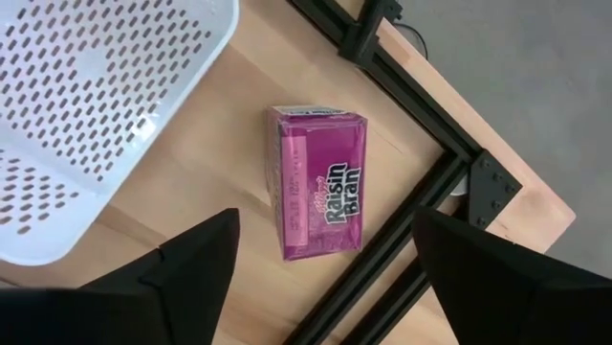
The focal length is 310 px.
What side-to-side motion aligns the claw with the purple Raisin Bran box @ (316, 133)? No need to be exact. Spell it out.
Five millimetres to the left
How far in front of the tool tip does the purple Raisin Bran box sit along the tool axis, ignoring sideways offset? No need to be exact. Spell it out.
Forty-four millimetres
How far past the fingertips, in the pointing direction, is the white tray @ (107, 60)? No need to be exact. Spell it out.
One hundred forty-four millimetres
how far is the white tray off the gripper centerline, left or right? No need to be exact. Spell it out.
One hundred fifty-six millimetres to the left
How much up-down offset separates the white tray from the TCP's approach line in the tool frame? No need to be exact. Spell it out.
Fifty-three millimetres up
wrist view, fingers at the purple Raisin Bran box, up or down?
Up
